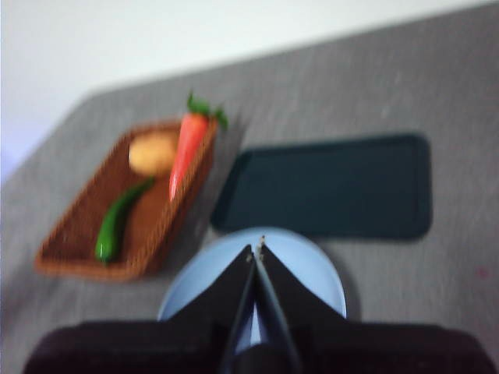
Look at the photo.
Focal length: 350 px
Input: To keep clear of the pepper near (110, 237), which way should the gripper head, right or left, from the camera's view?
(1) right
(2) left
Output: (1)
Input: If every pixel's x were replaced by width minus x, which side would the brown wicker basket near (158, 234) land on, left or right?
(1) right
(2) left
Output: (1)
